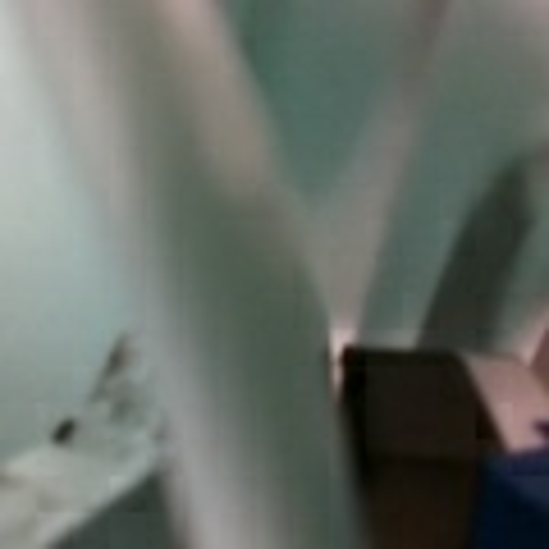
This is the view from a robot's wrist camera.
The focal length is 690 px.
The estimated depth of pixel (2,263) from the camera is 122 millimeters.
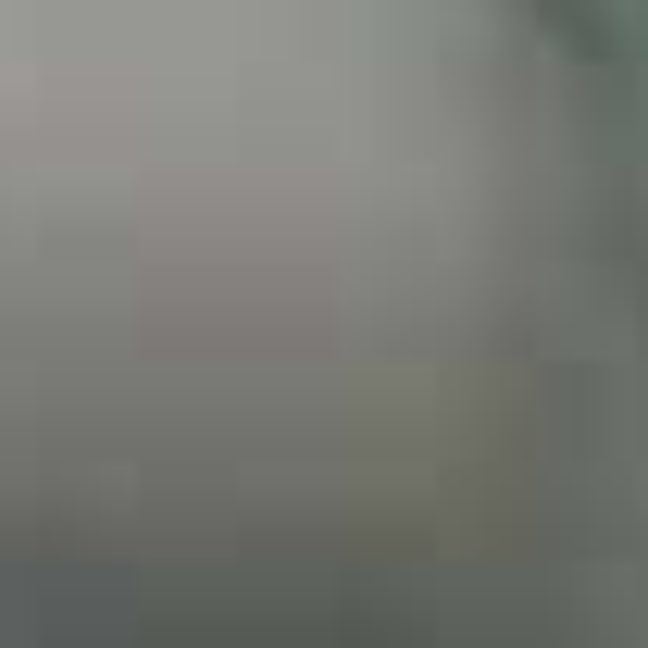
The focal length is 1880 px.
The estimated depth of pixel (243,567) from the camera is 62 millimeters.
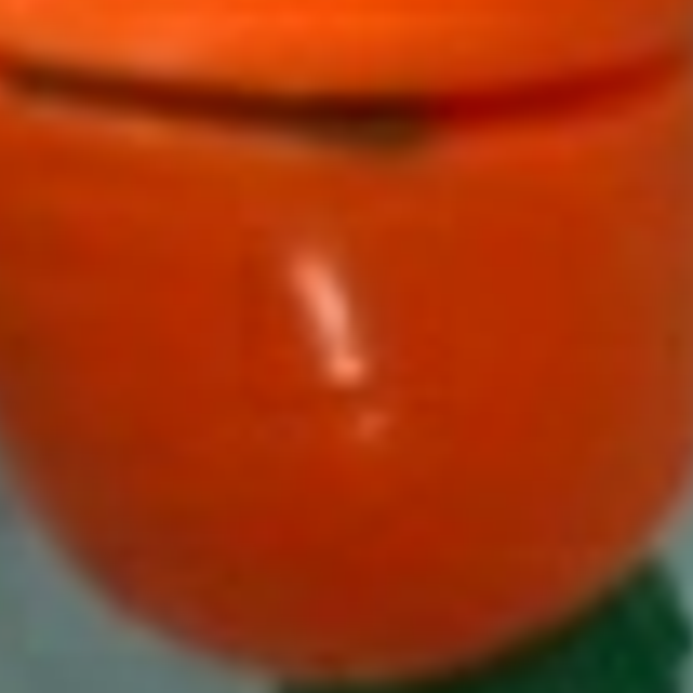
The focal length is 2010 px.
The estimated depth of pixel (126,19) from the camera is 66 millimeters.
